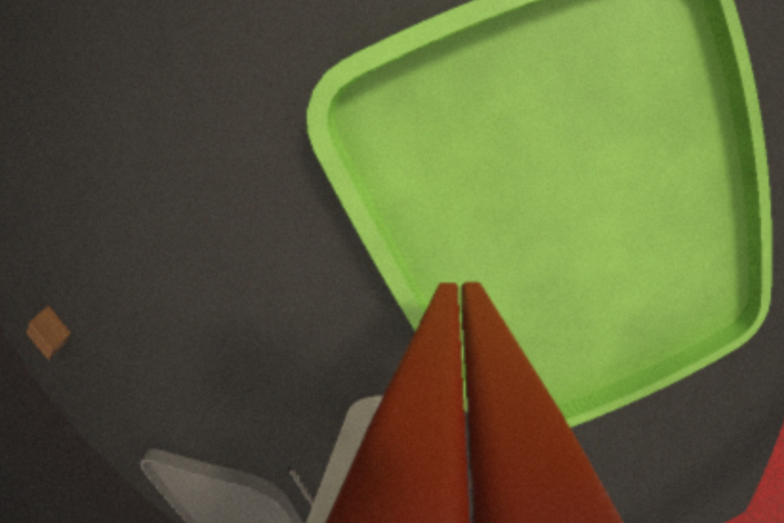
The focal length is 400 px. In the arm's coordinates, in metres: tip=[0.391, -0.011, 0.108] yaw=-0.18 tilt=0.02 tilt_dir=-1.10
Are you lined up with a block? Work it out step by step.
Block: pixel (48, 333)
Going straight down, the gripper lands at: (455, 245)
Gap right in the image ≈ -0.299 m
Gap up in the image ≈ -0.069 m
Image right, in the arm's axes = (cos(yaw), sin(yaw)) = (cos(-0.18), sin(-0.18)) = (0.984, -0.179)
Image up, in the arm's axes = (-sin(yaw), cos(yaw)) = (0.179, 0.984)
Move = gap right × image right + gap up × image up = -0.299 × (0.984, -0.179) + (-0.069) × (0.179, 0.984) = (-0.307, -0.014) m
Goal = tip + move = (0.391, -0.011) + (-0.307, -0.014) = (0.084, -0.025) m
Length of the move = √((-0.307)² + (-0.014)²) = 0.307 m
Lined up (within 0.02 m)? 0.307 ≥ 0.02, so no
